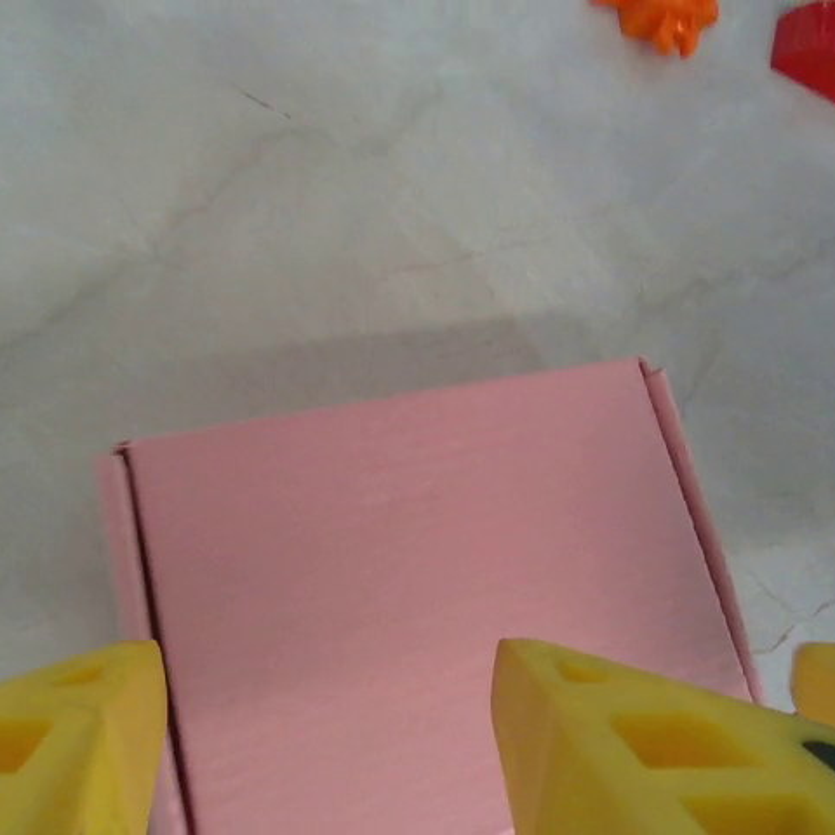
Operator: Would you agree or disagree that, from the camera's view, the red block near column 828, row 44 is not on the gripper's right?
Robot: Disagree.
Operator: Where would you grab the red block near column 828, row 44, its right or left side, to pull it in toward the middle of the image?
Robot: Left.
